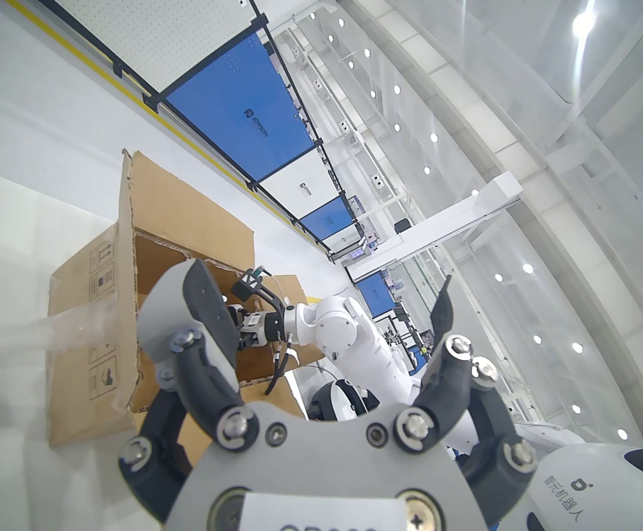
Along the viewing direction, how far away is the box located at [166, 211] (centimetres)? 36.8
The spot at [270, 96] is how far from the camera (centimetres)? 228.9
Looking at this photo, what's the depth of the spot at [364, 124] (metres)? 9.181
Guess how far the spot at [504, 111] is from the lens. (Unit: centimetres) 662.2
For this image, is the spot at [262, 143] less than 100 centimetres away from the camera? nope
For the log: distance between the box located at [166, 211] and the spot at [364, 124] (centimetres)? 1045.8
